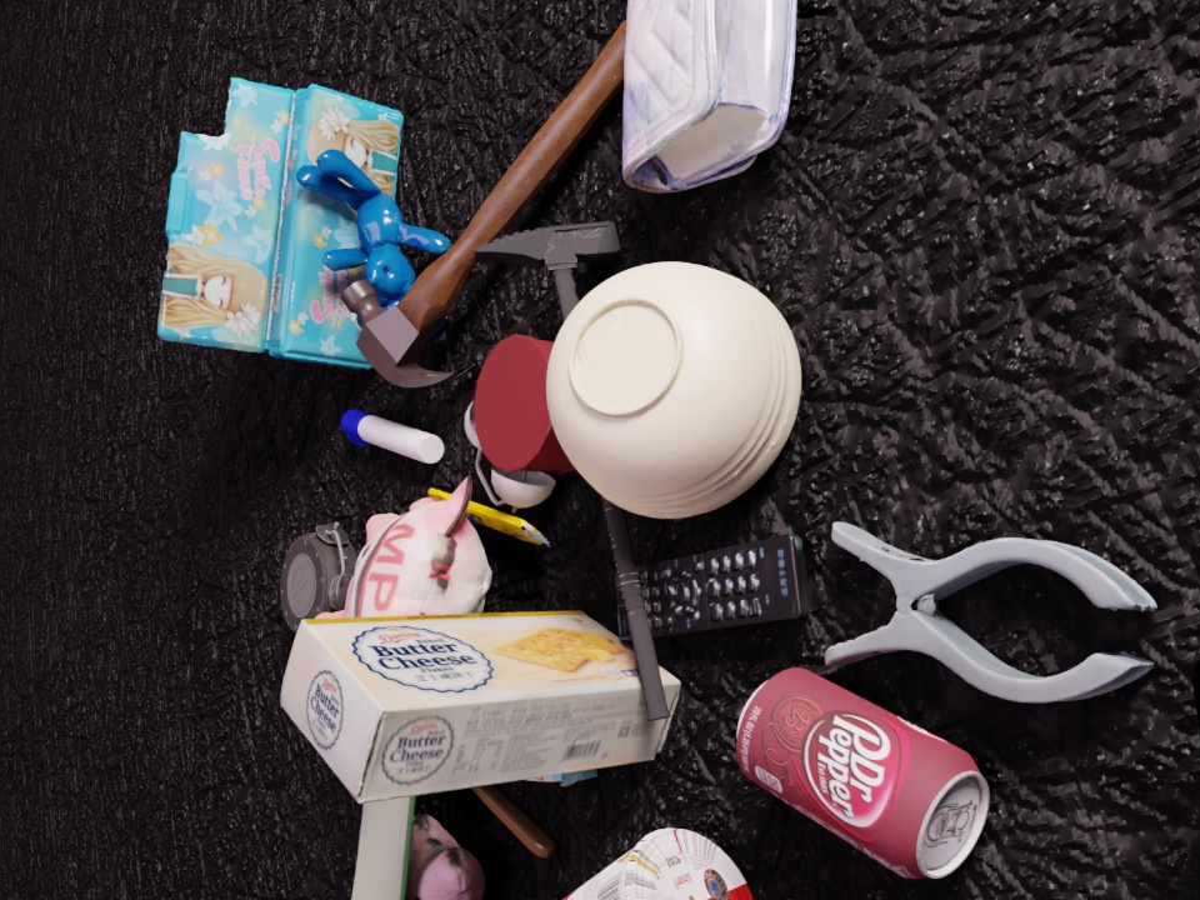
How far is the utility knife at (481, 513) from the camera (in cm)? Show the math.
Edge pixels: (427, 493), (548, 540)
Real span across the line of sight ≈ 9.4 cm
Span in the image = √((548 − 427)² + (540 − 493)²) = 130 px
Focal length ≈ 1150 px
Distance from the camera = focal length × real span ÷ span in the image = 1150 × 9.4 ÷ 130 = 83.2 cm
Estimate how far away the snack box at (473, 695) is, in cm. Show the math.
Edge pixels: (284, 710), (642, 695)
Real span across the line of sight ≈ 20.8 cm
Span in the image = √((642 − 284)² + (710 − 695)²) = 358 px
Distance from the camera = focal length × real span ÷ span in the image = 1150 × 20.8 ÷ 358 = 66.8 cm
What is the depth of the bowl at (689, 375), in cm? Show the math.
Edge pixels: (544, 389), (802, 389)
Real span across the line of sight ≈ 14.4 cm
Span in the image = 802 − 544 = 258 px
Distance from the camera = focal length × real span ÷ span in the image = 1150 × 14.4 ÷ 258 = 64.2 cm
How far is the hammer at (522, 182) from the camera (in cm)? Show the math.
Edge pixels: (348, 309), (624, 46)
Real span across the line of sight ≈ 27.4 cm
Span in the image = √((624 − 348)² + (309 − 46)²) = 381 px
Distance from the camera = focal length × real span ÷ span in the image = 1150 × 27.4 ÷ 381 = 82.7 cm
